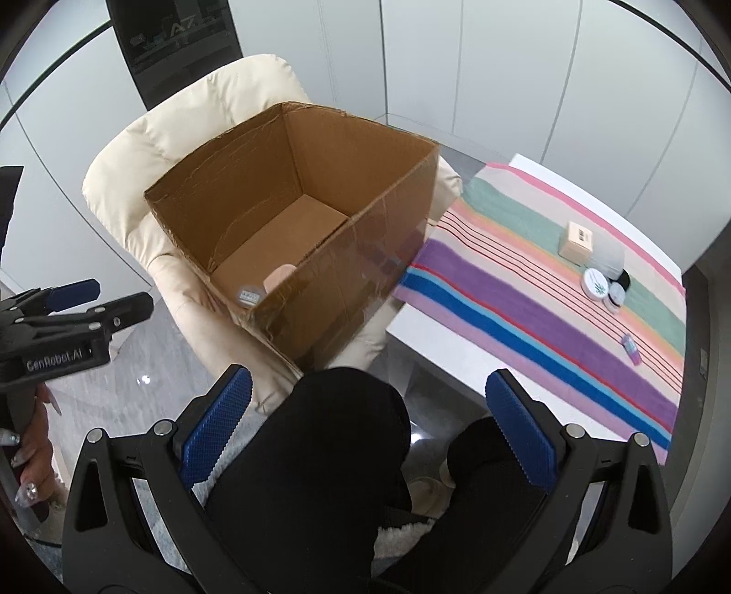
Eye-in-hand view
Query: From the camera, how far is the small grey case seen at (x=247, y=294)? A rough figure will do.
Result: approximately 0.44 meters
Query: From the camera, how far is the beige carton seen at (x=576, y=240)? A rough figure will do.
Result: approximately 0.36 meters
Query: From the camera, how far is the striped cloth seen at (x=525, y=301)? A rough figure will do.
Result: approximately 0.37 meters
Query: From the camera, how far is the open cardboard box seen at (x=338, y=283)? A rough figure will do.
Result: approximately 0.27 meters
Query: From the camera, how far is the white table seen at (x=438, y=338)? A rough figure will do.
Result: approximately 0.36 meters
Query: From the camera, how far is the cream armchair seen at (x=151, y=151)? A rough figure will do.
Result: approximately 0.36 meters
